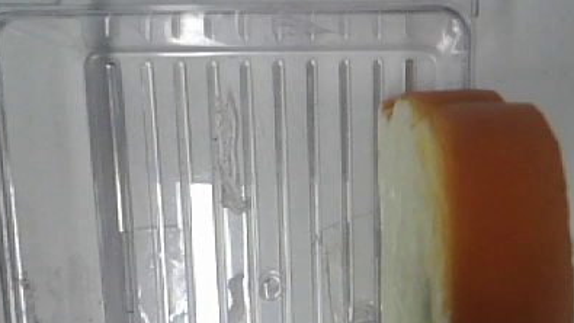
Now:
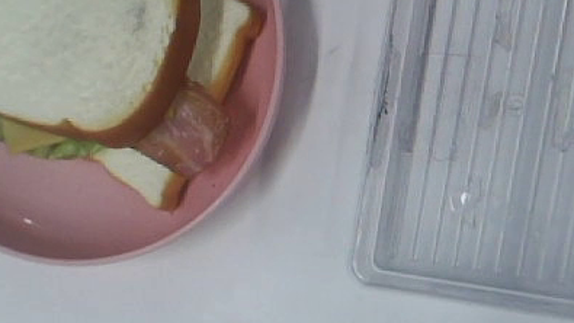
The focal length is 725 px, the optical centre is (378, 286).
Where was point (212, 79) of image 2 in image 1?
out of view
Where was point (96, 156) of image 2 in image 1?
out of view
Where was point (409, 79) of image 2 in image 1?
[113, 269]
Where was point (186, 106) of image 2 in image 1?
out of view
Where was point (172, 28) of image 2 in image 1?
out of view
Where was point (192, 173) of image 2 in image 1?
out of view
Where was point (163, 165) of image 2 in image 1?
out of view
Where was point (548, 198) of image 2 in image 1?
out of view
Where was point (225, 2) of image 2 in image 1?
out of view
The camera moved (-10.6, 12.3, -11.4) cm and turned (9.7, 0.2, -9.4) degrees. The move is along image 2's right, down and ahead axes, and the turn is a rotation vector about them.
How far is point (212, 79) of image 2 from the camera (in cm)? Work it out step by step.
In image 1: out of view, so can't triangulate
Depth by eye: about 34.3 cm
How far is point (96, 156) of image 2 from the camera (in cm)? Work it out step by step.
In image 1: out of view, so can't triangulate
Depth by eye: about 35.2 cm
